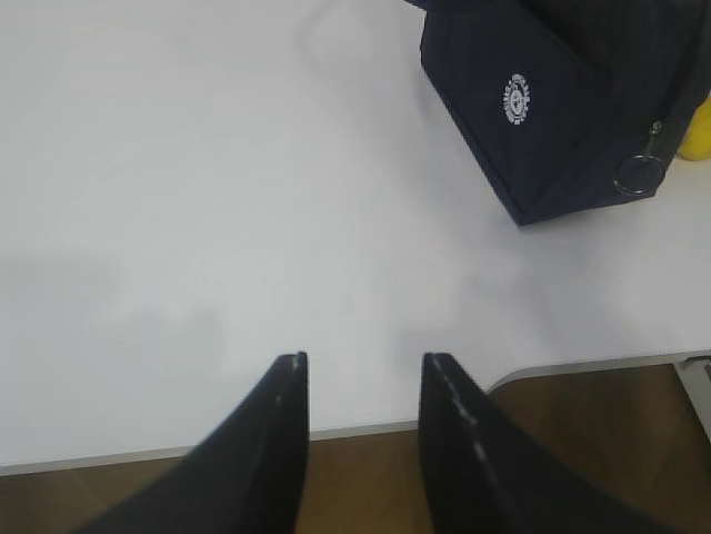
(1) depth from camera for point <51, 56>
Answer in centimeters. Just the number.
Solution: 50
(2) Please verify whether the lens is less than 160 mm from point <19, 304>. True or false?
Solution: false
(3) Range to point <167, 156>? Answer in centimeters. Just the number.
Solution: 43
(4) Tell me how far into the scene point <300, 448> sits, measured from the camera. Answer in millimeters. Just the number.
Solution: 105
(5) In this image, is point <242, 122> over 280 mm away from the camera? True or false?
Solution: true
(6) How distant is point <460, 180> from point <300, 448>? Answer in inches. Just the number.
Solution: 13
